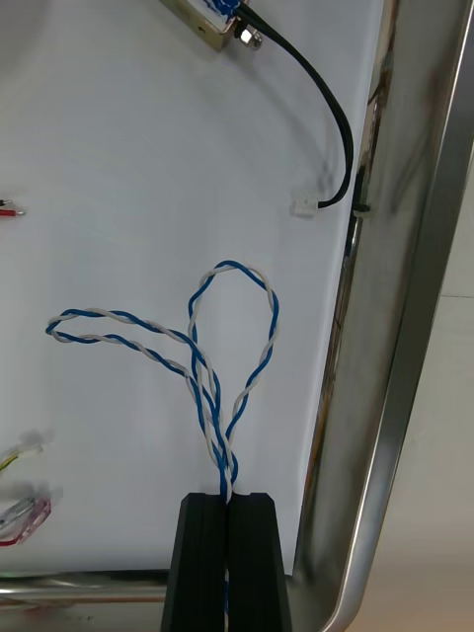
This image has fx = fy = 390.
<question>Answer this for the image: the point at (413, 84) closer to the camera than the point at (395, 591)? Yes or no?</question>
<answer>Yes.</answer>
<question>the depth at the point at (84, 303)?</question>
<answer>Roughly 14.3 centimetres.</answer>
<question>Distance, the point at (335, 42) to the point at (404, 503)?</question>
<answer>Roughly 20.1 centimetres.</answer>
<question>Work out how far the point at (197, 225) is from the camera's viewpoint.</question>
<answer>Roughly 13.8 centimetres.</answer>
